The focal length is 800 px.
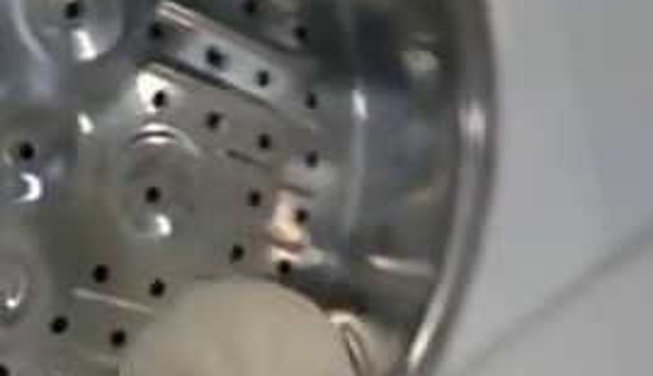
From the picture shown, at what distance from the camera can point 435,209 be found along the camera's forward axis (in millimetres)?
305

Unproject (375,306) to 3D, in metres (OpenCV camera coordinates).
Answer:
(0.017, 0.046, 0.311)

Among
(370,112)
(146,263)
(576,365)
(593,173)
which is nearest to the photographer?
(146,263)

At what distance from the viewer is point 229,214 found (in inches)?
12.31

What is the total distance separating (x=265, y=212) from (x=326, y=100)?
0.177ft

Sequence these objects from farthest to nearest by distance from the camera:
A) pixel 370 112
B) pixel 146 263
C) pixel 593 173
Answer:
pixel 593 173 → pixel 370 112 → pixel 146 263

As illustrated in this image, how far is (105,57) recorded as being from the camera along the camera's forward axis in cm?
28.0

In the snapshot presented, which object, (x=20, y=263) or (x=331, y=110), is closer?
(x=20, y=263)

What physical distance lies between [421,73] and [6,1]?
15.1cm

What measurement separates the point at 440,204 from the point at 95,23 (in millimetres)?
141

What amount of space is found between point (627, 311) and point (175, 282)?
0.448m

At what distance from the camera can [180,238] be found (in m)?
0.304

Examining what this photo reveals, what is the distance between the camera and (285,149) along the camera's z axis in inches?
12.94

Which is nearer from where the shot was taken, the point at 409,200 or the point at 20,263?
the point at 20,263

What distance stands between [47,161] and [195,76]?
0.215 feet

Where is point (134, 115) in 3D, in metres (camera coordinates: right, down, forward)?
(-0.071, -0.027, 0.289)

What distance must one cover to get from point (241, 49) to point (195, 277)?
9.1 centimetres

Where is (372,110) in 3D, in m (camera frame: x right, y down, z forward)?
(0.017, -0.031, 0.337)

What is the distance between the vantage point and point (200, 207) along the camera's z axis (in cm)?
30.6

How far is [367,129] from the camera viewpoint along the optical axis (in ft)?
1.114

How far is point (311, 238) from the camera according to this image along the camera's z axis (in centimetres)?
33.4

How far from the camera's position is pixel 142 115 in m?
0.291

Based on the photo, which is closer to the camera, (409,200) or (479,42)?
(479,42)
